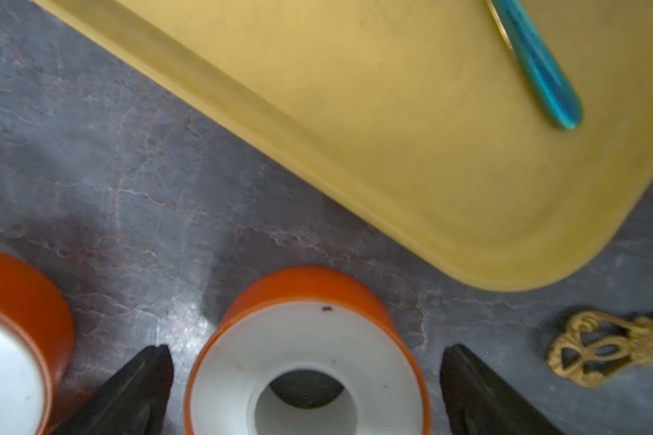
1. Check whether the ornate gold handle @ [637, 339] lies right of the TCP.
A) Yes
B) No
A
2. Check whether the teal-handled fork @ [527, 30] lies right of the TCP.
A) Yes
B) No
A
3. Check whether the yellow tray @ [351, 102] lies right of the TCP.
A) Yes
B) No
A
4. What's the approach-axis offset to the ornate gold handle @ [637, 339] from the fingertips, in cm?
1.1 centimeters
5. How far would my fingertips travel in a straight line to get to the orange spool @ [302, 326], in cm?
1.4 centimeters
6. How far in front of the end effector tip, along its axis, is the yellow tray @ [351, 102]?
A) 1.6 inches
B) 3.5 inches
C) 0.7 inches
A
